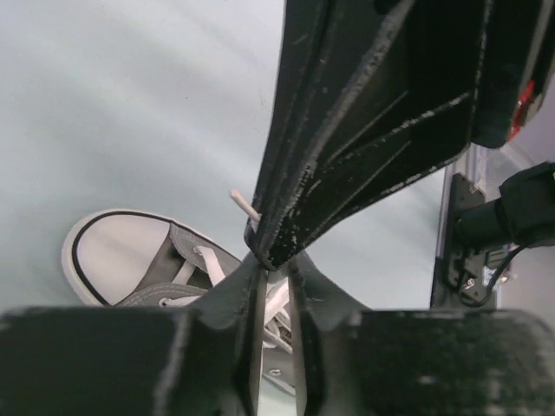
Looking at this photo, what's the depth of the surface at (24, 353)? 1.3 in.
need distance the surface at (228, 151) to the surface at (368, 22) 11.2 in.
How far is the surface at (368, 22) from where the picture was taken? 3.0 in.
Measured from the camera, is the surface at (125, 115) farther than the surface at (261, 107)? No.
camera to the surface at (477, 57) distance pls 3.6 in.
